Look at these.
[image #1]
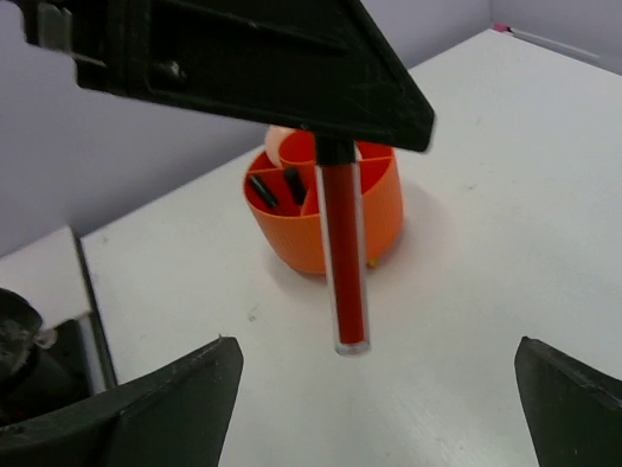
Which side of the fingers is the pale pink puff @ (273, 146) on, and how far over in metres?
0.104 m left, roughly.

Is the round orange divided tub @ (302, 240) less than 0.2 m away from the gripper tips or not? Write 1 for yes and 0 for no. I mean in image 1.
0

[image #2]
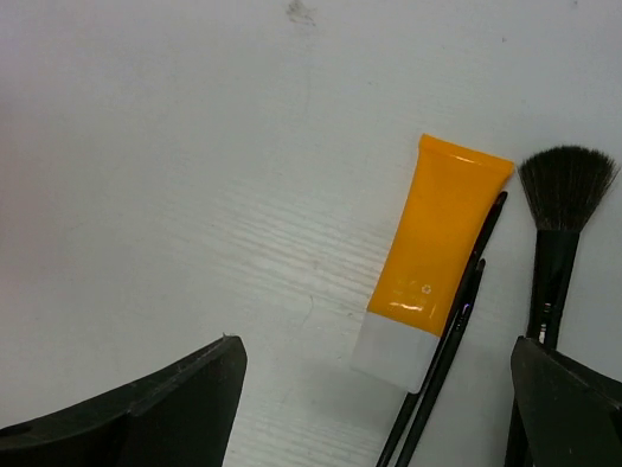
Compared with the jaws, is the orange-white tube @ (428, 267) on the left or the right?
From what I can see, right.

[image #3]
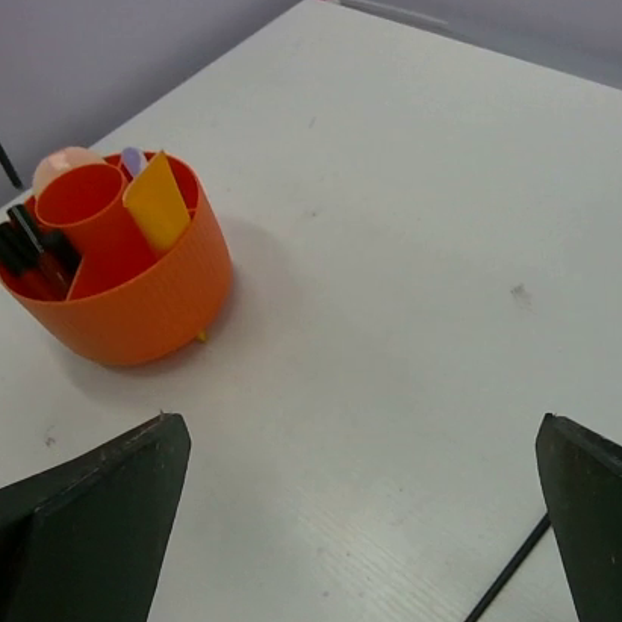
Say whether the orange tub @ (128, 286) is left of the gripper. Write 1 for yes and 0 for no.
1

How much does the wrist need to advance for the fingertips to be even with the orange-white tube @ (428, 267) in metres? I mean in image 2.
Estimated 0.059 m.

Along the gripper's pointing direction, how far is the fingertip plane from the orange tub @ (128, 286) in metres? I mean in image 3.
Around 0.187 m to go.

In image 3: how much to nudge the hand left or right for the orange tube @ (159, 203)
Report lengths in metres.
Approximately 0.124 m left.

